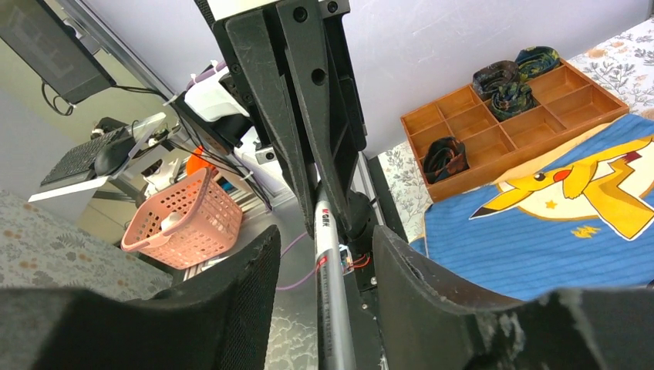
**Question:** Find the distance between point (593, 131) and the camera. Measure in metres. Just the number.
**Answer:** 0.548

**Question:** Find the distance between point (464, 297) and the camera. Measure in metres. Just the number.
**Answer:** 0.067

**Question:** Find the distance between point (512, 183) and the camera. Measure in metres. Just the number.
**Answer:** 0.576

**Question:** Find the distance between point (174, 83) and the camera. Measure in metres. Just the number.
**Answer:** 0.724

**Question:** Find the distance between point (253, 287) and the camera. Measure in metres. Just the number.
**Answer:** 0.090

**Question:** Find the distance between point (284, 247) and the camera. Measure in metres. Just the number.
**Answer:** 0.803

